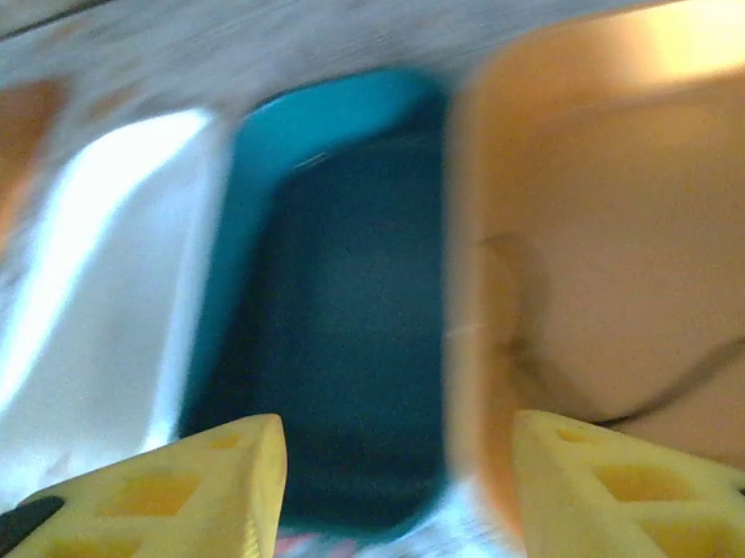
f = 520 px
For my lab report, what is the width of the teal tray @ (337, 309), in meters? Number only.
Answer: 0.139
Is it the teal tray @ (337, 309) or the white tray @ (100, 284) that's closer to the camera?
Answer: teal tray
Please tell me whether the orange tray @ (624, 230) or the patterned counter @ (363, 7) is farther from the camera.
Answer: patterned counter
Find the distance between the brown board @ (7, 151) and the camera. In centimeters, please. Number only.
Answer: 53.2
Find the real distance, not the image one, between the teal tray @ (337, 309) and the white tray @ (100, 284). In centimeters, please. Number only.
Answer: 21.9
